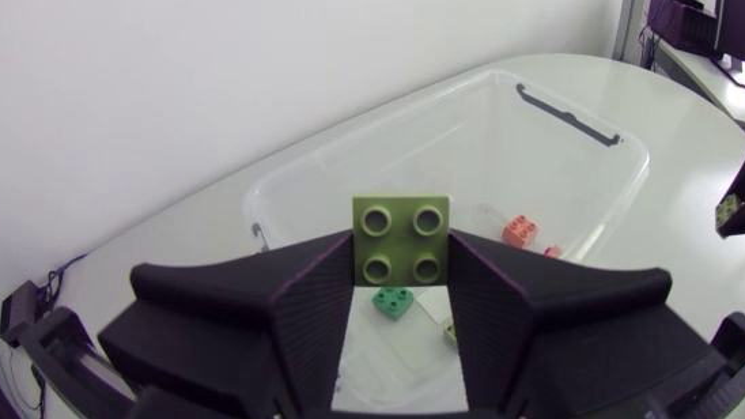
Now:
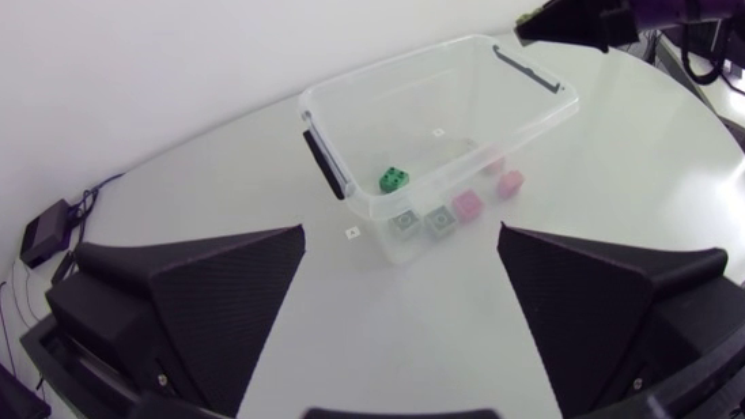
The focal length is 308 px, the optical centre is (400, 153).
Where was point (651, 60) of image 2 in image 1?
[649, 66]
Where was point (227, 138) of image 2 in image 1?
[189, 216]
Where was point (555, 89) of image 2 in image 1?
[611, 141]
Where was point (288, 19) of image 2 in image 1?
[245, 65]
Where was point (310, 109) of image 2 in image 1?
[261, 219]
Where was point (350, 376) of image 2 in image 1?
out of view
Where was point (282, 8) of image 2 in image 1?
[235, 52]
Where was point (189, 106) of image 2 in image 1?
[143, 179]
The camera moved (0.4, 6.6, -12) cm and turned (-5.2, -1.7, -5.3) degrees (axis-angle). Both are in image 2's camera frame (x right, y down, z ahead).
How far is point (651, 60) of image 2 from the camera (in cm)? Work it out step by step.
Same point in image 1: (649, 66)
Lens distortion: too large to triangulate
Depth by eye ≈ 109.5 cm
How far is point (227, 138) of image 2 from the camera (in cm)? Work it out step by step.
Same point in image 1: (189, 216)
Lens distortion: too large to triangulate
Depth by eye ≈ 56.2 cm
